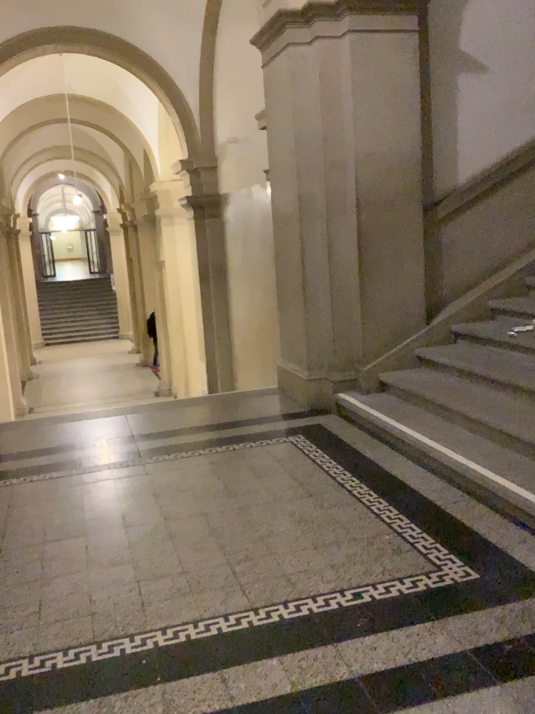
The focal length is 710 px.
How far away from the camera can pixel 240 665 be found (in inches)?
95.1

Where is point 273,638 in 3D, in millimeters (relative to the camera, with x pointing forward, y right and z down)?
(2569, 20, 1004)

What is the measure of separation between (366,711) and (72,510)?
2.19 meters

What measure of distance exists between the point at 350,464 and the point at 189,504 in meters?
1.06

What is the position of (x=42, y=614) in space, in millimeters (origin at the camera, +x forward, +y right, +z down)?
(2816, -886, 1012)

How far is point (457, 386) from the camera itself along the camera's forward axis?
4825 millimetres

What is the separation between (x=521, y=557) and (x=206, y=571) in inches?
51.3

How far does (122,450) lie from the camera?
16.0 feet

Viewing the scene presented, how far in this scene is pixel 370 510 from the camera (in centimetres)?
363

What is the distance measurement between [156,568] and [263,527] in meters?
0.60

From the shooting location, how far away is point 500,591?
279 centimetres

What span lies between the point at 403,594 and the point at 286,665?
25.0 inches

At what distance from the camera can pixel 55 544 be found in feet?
11.3

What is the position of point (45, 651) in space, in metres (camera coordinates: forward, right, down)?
(2.56, -0.79, 1.05)

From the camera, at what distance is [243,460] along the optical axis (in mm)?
4523

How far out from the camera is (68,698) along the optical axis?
7.53 feet

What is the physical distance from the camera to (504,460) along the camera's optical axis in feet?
12.6
